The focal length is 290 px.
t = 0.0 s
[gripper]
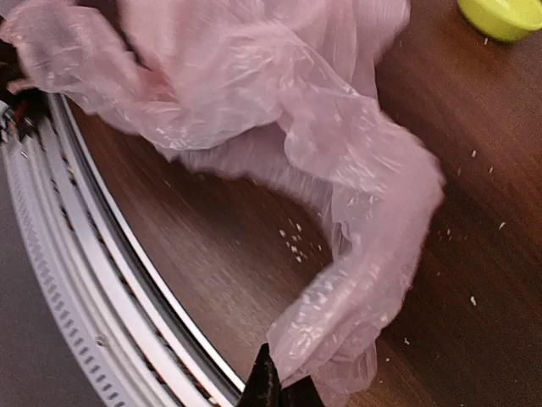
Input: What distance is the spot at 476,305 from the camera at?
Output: 18.3 centimetres
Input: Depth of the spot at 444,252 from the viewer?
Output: 19.7 centimetres
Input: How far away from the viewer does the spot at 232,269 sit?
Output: 22.1 centimetres
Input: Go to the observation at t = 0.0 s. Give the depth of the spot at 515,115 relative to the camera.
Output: 20.7 centimetres
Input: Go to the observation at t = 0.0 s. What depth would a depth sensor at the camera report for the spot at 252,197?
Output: 23.0 centimetres
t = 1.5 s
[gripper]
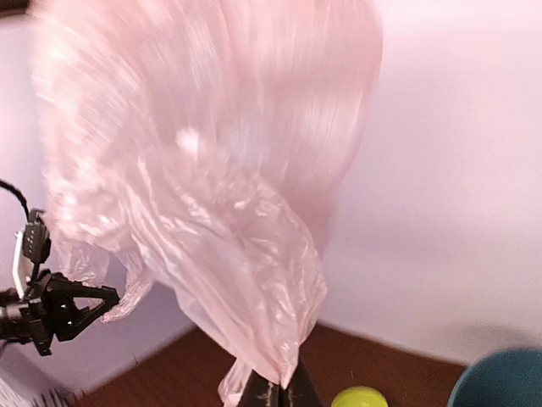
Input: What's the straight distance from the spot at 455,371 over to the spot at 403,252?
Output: 33.3 centimetres
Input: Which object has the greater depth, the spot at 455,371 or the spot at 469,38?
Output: The spot at 455,371
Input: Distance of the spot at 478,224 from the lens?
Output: 38.6 centimetres
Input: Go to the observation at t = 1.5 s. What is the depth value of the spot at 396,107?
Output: 40.3 centimetres
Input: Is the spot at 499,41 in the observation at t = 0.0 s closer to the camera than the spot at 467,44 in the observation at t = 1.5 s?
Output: Yes
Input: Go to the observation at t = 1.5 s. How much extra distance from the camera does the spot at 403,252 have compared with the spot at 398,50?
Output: 12.0 centimetres
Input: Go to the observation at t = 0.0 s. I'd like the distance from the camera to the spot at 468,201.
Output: 20.1 centimetres
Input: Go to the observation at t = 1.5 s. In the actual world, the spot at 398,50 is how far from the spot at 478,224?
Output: 30.2 centimetres
